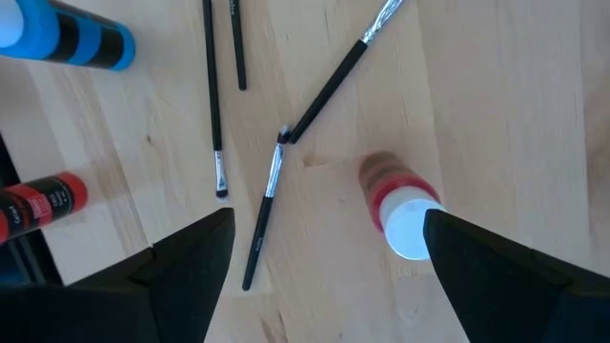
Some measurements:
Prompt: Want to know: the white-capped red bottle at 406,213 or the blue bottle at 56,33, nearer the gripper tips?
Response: the white-capped red bottle

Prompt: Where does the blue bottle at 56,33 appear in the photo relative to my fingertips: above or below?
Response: above

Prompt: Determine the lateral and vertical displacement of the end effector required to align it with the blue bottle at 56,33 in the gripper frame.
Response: left by 0.138 m, up by 0.065 m

